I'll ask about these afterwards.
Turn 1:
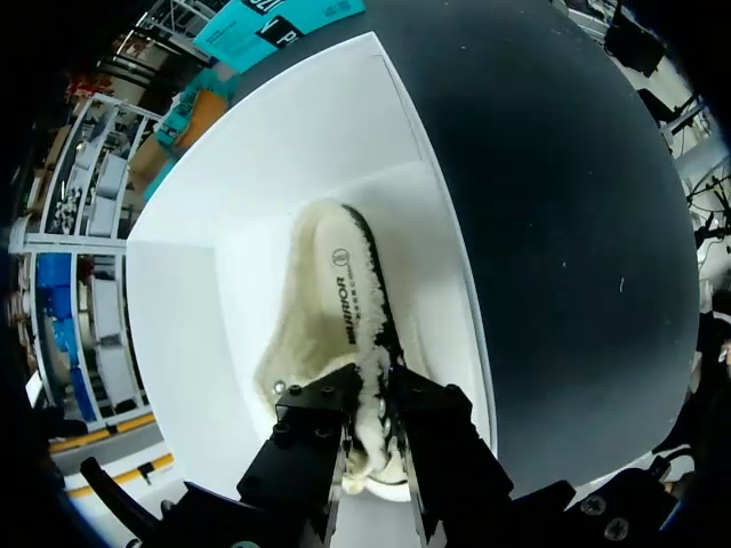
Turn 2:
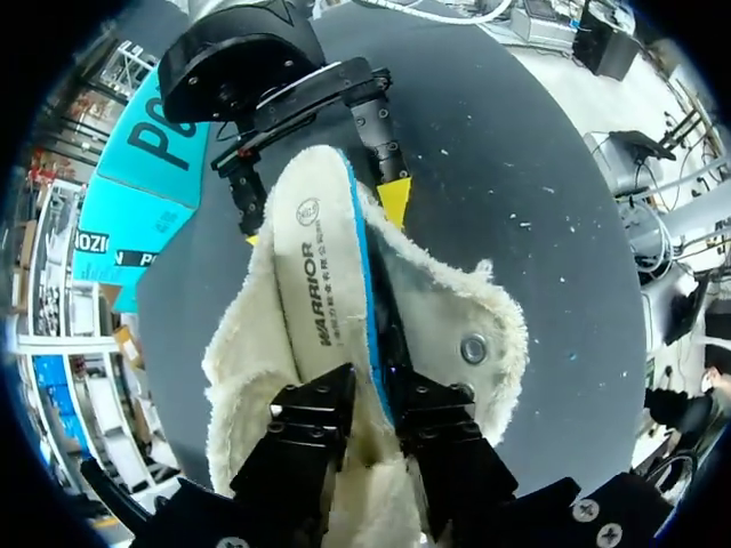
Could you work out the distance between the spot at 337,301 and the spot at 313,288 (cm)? 1.6 cm
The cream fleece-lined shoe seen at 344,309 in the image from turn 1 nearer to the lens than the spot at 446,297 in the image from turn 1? Yes
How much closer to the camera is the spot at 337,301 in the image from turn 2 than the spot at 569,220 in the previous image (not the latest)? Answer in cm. 4.5 cm
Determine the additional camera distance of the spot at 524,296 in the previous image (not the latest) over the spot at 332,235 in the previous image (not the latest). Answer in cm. 4.1 cm
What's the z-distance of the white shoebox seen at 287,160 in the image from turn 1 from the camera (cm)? 15.0 cm
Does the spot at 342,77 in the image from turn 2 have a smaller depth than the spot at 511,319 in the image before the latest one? Yes
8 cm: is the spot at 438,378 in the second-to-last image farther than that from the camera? Yes
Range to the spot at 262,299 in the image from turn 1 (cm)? 25.4 cm
